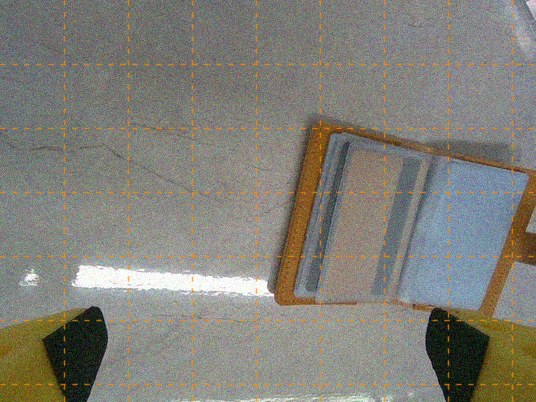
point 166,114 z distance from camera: 5.9 inches
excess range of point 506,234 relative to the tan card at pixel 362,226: 1.1 inches
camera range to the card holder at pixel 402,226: 7.7 inches
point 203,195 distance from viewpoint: 6.5 inches
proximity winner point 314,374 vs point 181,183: point 181,183
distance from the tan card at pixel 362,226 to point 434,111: 3.3 inches
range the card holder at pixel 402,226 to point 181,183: 5.1 inches
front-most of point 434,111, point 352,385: point 434,111
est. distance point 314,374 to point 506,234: 6.2 inches
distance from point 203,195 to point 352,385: 7.0 inches
